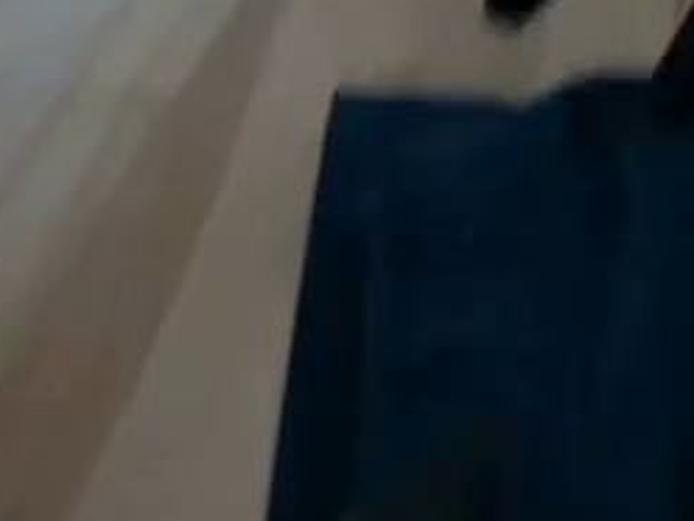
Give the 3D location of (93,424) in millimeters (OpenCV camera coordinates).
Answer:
(-50, 33, 194)

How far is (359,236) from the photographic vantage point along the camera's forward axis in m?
0.23

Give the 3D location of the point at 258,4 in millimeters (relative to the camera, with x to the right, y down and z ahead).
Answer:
(-26, -79, 295)

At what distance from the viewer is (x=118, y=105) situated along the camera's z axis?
26.1 centimetres

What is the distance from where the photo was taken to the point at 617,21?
0.965ft

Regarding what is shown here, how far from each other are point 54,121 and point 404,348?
11.6 cm

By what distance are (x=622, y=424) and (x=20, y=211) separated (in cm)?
15.0

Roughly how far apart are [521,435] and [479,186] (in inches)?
2.97

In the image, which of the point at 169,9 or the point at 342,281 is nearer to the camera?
the point at 342,281

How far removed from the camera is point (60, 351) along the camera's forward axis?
20.7 centimetres

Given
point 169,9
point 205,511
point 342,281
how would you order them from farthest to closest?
point 169,9 > point 342,281 > point 205,511

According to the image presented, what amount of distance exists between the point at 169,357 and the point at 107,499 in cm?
3.4

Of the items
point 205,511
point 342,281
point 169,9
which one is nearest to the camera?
point 205,511

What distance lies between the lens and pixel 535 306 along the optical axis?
209 millimetres

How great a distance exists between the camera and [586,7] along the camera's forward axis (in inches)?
11.80

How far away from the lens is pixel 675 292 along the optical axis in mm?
209

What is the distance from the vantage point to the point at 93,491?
18.4 cm

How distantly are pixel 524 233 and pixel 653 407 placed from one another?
0.06 m

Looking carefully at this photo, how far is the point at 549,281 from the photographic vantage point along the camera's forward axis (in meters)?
0.21

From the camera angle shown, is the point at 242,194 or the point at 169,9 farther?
the point at 169,9

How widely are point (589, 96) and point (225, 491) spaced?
152 millimetres

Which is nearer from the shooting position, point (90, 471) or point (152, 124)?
point (90, 471)

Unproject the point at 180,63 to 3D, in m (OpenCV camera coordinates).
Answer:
(-0.045, -0.056, 0.274)
